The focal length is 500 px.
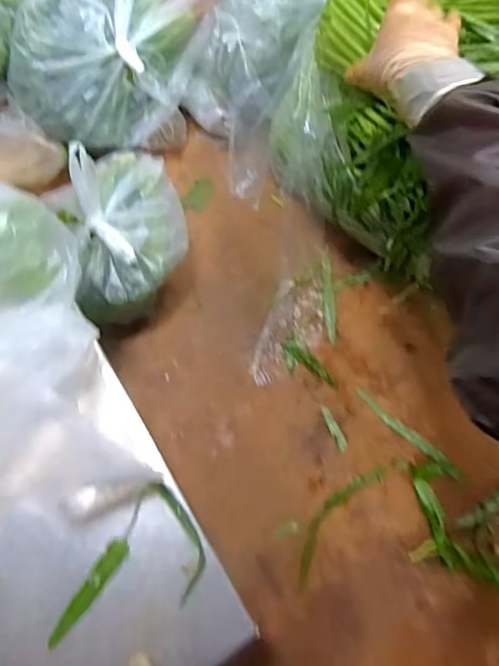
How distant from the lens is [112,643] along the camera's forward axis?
0.408 metres

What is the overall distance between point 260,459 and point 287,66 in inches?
18.97

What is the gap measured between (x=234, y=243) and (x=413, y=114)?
343mm

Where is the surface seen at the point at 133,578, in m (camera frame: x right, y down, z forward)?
(-0.090, 0.182, 0.419)

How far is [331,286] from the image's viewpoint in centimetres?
62.6

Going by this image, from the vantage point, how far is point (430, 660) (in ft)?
1.730

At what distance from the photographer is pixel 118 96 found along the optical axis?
0.621 m

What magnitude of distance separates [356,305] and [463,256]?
35.1 centimetres

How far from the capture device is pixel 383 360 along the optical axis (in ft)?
2.000

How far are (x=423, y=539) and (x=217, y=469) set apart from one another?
214 millimetres

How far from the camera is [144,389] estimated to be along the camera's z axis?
595 millimetres

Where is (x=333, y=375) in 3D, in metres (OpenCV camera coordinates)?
(0.095, 0.044, 0.606)

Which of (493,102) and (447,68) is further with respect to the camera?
(447,68)

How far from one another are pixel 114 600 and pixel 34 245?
28.9cm

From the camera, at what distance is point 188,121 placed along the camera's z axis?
70.1 centimetres

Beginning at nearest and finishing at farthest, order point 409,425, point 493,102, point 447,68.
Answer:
point 493,102
point 447,68
point 409,425

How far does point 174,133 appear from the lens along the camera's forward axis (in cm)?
68.6

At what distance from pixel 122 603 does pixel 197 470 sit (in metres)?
0.171

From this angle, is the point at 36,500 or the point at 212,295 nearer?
the point at 36,500

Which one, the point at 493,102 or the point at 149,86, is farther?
the point at 149,86

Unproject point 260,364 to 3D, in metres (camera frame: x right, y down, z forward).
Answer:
(0.012, 0.032, 0.604)

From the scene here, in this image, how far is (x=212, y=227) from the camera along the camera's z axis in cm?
66.9

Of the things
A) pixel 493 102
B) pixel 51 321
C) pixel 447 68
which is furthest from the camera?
pixel 51 321
